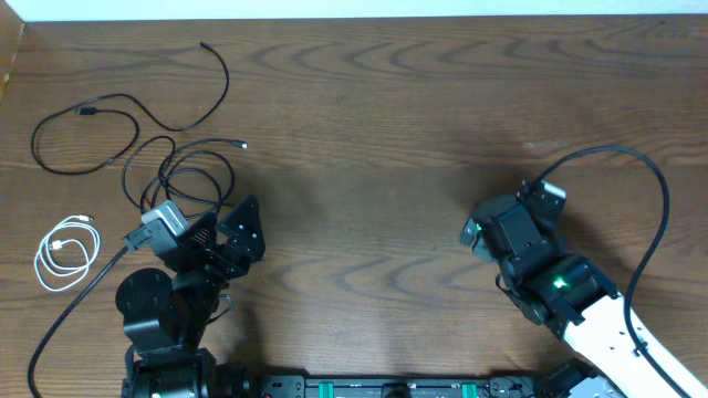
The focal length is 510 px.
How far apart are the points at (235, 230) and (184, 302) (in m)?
0.103
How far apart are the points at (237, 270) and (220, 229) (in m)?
0.056
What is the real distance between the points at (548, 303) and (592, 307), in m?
0.042
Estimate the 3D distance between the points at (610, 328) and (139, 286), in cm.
47.0
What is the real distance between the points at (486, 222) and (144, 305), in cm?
38.1
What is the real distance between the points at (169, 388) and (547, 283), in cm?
40.8
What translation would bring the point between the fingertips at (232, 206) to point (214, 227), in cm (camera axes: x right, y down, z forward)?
-3.2, 3.0, 2.3
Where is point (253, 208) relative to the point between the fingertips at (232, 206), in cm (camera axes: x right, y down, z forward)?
3.6, 0.2, -3.8
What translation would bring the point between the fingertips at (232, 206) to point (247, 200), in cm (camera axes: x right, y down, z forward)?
2.9, -0.8, -4.4
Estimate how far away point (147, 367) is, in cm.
55.7
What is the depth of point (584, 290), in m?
0.520
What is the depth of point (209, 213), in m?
0.715
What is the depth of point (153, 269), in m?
0.526
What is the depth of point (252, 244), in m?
0.615
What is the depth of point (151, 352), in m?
0.528
